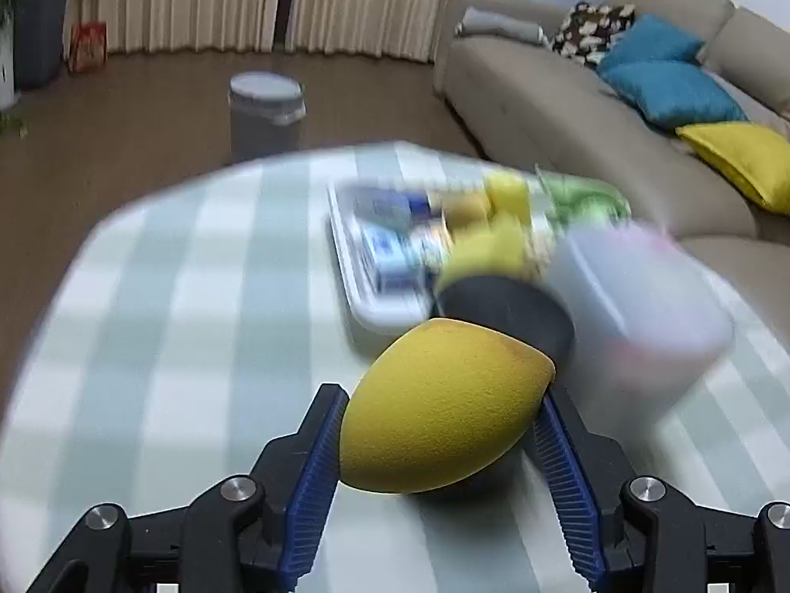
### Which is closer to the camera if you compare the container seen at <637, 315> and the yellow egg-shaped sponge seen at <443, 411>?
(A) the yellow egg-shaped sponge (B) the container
(A)

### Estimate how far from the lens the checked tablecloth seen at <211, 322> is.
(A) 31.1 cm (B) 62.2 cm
(A)

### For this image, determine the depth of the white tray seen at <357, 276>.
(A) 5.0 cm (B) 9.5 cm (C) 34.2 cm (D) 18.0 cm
(C)

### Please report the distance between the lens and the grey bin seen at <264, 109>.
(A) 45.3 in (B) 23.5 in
(A)

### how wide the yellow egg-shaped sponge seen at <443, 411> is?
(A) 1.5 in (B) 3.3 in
(A)

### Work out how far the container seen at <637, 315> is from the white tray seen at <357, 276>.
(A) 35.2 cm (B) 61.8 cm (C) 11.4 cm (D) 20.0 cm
(D)

